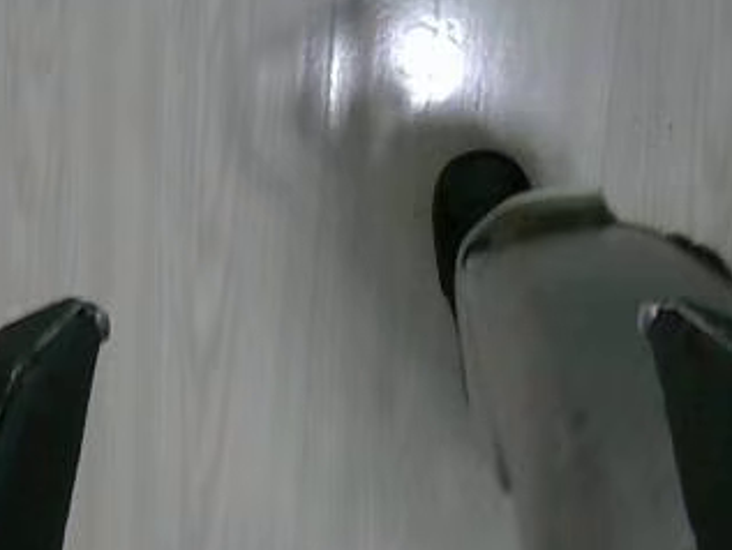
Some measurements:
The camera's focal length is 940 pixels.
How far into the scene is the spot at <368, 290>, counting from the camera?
0.627m
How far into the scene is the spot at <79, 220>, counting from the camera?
0.615m
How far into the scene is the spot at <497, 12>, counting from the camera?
0.583m
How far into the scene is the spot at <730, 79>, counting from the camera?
0.590m
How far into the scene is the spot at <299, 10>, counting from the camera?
0.582m
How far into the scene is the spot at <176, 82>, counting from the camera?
0.593m
